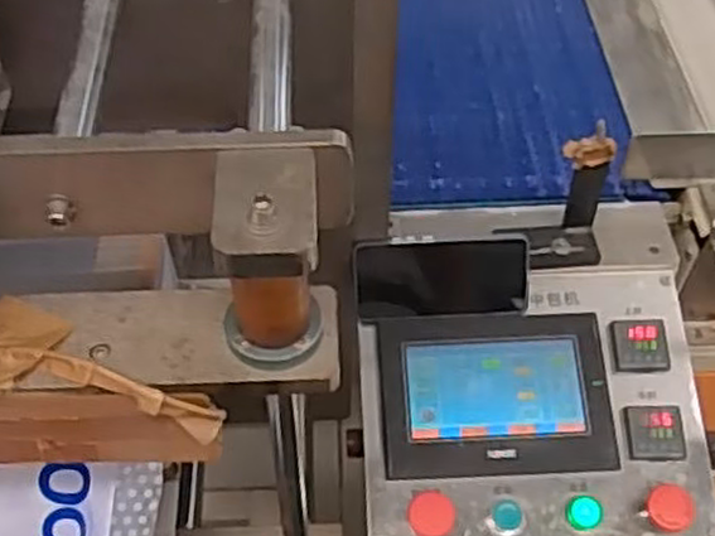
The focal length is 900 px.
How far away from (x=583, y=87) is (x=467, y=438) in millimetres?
471

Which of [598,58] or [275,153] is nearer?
[275,153]

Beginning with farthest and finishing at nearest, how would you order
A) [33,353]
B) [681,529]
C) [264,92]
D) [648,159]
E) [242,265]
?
[648,159] > [681,529] > [264,92] > [33,353] > [242,265]

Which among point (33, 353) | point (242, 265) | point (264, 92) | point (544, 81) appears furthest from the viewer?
point (544, 81)

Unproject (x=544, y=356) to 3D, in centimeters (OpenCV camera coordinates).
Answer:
(17.2, 8.2, 83.9)

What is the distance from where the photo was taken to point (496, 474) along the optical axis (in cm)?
79.7

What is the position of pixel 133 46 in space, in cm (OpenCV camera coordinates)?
(-16.1, -16.0, 64.9)

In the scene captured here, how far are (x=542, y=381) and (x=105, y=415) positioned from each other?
458 mm

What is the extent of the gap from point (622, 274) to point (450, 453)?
0.813 ft

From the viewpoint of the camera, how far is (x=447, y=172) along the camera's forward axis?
97.2cm

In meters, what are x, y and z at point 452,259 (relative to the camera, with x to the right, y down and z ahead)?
(0.154, -0.014, 1.480)

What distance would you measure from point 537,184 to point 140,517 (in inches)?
20.83

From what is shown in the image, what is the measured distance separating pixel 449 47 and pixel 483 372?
18.17 inches

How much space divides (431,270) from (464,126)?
0.488 metres

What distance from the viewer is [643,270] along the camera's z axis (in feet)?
2.903

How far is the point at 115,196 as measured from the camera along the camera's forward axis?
0.477 metres

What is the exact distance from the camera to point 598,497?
79.3cm

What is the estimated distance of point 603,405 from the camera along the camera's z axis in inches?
32.36

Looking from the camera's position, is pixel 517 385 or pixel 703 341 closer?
pixel 517 385

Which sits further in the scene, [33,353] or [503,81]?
[503,81]

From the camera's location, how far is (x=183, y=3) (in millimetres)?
628

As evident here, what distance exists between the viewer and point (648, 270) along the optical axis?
2.902ft

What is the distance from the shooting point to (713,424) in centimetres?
110.3
